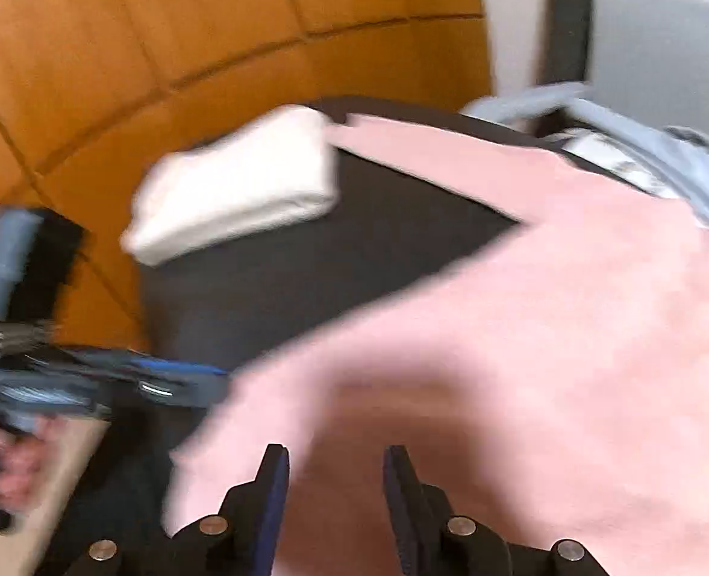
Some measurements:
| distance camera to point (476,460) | 15cm |
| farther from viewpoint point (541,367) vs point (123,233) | point (123,233) |
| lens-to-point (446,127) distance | 51cm |
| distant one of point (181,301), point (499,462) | point (181,301) |
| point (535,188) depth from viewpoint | 31cm |
